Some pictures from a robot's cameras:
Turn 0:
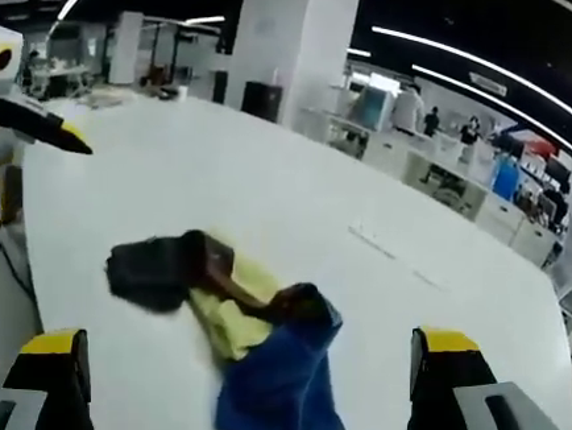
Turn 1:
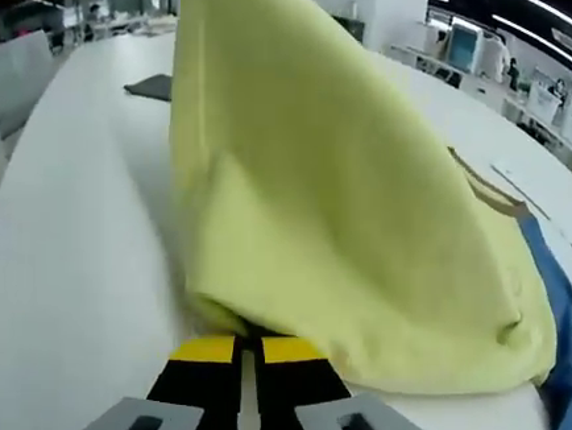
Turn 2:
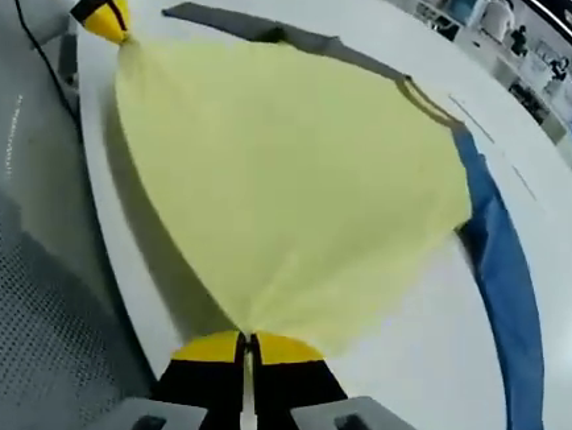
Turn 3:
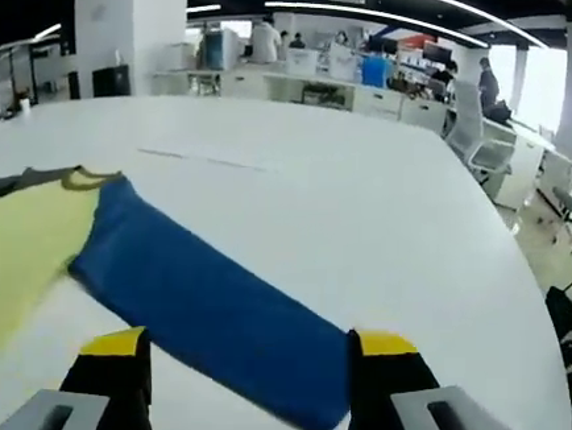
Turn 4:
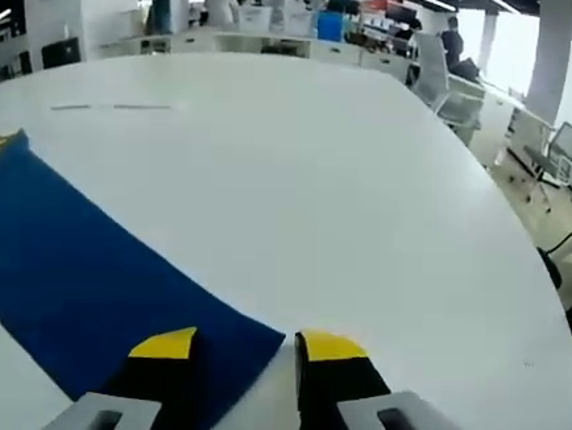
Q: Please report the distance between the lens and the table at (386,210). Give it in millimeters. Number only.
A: 205
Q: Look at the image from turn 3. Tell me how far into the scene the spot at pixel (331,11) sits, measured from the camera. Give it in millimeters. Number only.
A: 5409
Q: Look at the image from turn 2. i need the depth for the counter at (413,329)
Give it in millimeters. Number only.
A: 182
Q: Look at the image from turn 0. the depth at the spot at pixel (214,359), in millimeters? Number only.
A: 262
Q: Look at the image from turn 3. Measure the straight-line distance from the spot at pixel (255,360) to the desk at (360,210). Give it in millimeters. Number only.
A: 254
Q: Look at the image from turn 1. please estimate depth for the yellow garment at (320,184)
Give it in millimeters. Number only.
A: 128
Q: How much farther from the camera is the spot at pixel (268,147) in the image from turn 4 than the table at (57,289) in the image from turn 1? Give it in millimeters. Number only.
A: 155
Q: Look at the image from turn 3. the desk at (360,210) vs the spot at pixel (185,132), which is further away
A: spot at pixel (185,132)
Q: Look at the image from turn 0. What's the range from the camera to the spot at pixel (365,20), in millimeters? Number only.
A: 4178
